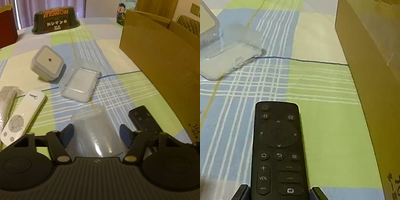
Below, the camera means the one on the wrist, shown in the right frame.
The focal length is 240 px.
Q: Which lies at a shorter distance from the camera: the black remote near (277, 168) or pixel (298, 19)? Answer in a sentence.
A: Between the black remote near (277, 168) and pixel (298, 19), the one that comes first in depth is the black remote near (277, 168).
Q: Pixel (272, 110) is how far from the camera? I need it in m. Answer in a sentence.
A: Seen from the camera, pixel (272, 110) lies at a depth of 0.206 metres.
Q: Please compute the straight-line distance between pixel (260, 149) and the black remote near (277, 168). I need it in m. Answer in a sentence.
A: Taking depth into account, pixel (260, 149) and the black remote near (277, 168) are 0.021 metres apart.
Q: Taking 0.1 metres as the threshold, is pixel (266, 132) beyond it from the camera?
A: Yes.
